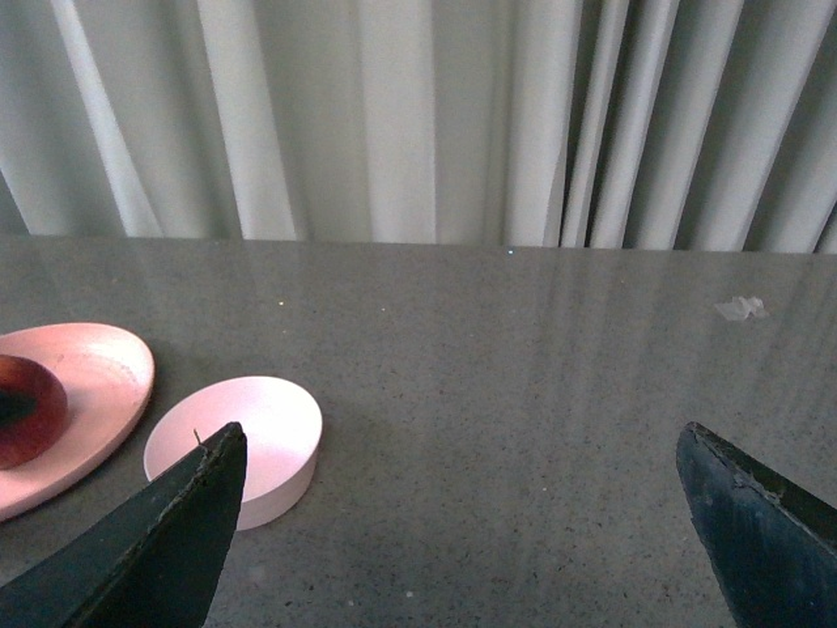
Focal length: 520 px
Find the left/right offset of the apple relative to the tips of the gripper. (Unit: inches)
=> 11.9 left
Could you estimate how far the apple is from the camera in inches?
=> 15.5
